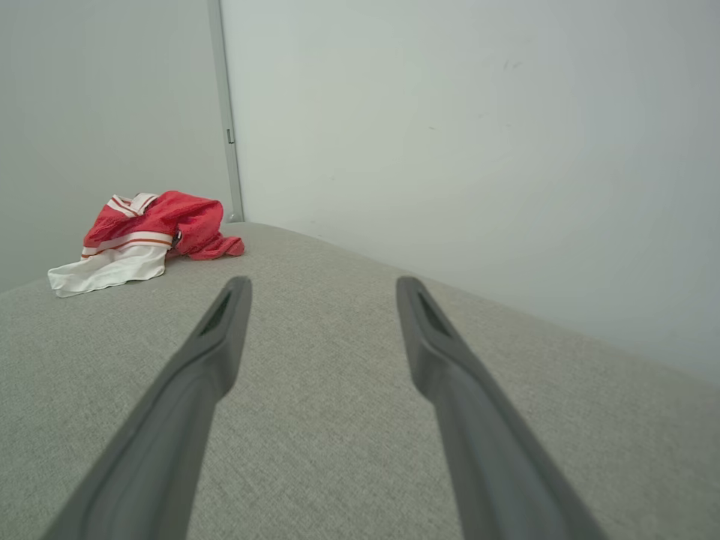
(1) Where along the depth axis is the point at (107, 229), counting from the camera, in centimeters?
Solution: 40.9 cm
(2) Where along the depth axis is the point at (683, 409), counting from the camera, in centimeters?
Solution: 29.0 cm
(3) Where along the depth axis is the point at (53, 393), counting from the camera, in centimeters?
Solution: 25.7 cm
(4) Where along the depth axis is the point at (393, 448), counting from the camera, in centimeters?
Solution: 23.5 cm
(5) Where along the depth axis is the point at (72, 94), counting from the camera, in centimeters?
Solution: 62.1 cm
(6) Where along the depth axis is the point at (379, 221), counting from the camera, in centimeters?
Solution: 71.5 cm
